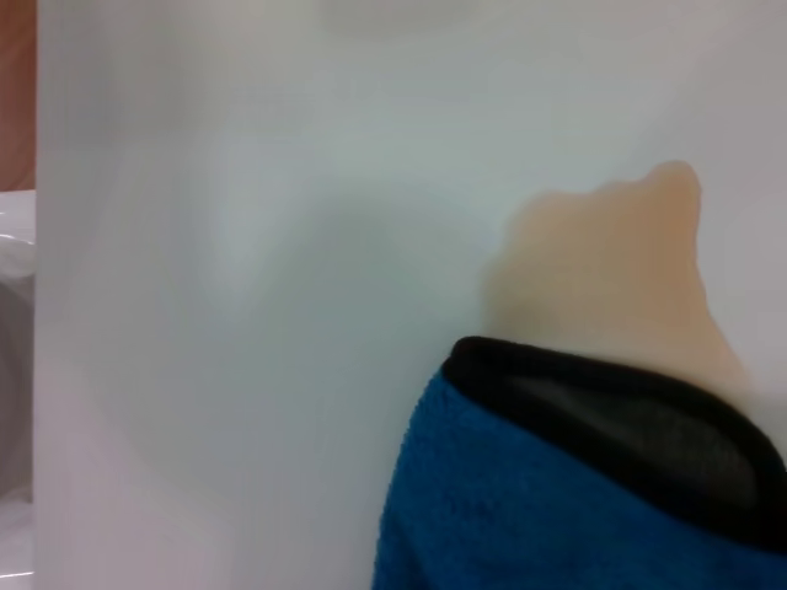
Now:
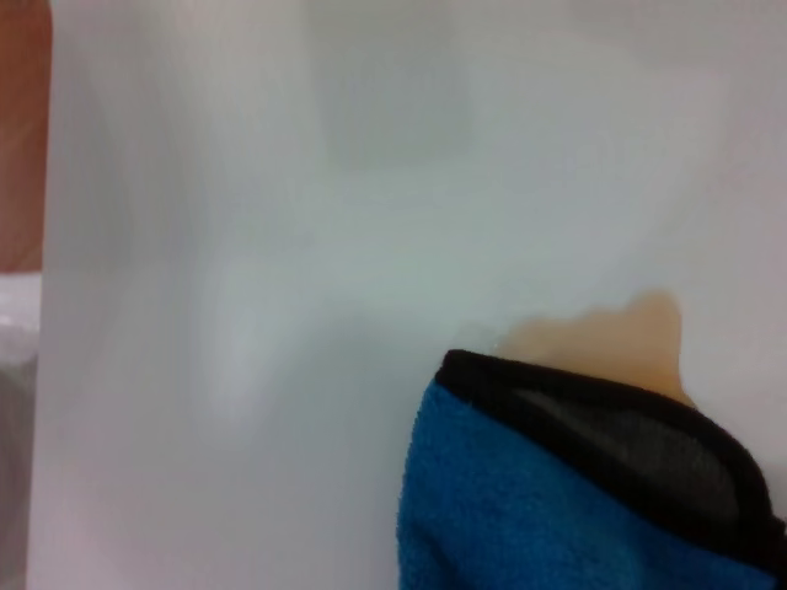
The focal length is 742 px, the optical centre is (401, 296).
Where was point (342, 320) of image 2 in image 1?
[345, 192]
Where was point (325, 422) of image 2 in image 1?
[328, 296]
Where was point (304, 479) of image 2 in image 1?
[308, 353]
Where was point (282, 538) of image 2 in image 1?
[287, 410]
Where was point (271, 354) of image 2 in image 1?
[272, 228]
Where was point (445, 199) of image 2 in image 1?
[453, 65]
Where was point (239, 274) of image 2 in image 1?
[237, 145]
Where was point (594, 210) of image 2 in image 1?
[609, 76]
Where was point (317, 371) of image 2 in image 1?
[320, 245]
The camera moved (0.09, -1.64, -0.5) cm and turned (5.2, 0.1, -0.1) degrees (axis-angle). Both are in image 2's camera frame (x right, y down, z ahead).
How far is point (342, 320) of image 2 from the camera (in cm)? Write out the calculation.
Same point in image 1: (345, 192)
Lens distortion: small
With the camera's turn undone = (345, 192) rotated by (-5.2, -0.1, 0.1) degrees = (344, 260)
Parallax in y = 260 − 320 = -60 px
Pixels from centre = 260 − 296 = -36 px
Depth = (focal length × move down − pixels from centre × move ahead) ÷ parallax = (742 × (-1.64) − (-36) × (-0.5)) ÷ (-60) = (-1216.88 − 18) ÷ (-60) = -1234.88 ÷ (-60) = 20.6 cm
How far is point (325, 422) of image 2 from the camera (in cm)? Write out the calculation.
Same point in image 1: (328, 296)
Lens distortion: small
With the camera's turn undone = (328, 296) rotated by (-5.2, -0.1, 0.1) degrees = (326, 363)
Parallax in y = 363 − 422 = -59 px
Pixels from centre = 363 − 296 = 67 px
Depth = (focal length × move down − pixels from centre × move ahead) ÷ parallax = (742 × (-1.64) − 67 × (-0.5)) ÷ (-59) = (-1216.88 − (-33.5)) ÷ (-59) = -1183.38 ÷ (-59) = 20.1 cm
